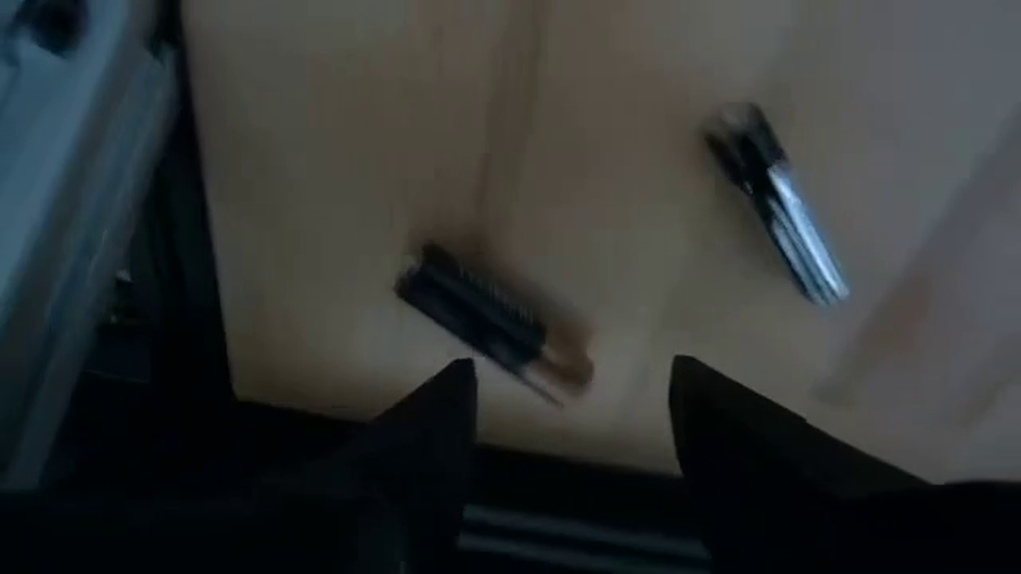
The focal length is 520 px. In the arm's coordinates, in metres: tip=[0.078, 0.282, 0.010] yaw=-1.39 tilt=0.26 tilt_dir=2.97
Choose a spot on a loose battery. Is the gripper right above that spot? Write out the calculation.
Loose battery: at (492, 324)
Where the gripper would land: (566, 338)
Error right in the image: about -0.017 m
Error up in the image: about 0.005 m
Image right, in the arm's axes = (cos(yaw), sin(yaw)) = (cos(-1.39), sin(-1.39)) = (0.180, -0.984)
Image up, in the arm's axes = (-sin(yaw), cos(yaw)) = (0.984, 0.180)
Move = error right * image right + error up * image up = -0.017 * (0.180, -0.984) + 0.005 * (0.984, 0.180) = (0.002, 0.018) m
Goal = tip + move = (0.078, 0.282) + (0.002, 0.018) = (0.080, 0.300) m
Length of the move = sqrt(0.002^2 + 0.018^2) = 0.018 m
Lined up (within 0.02 m)? 0.018 < 0.02, so yes
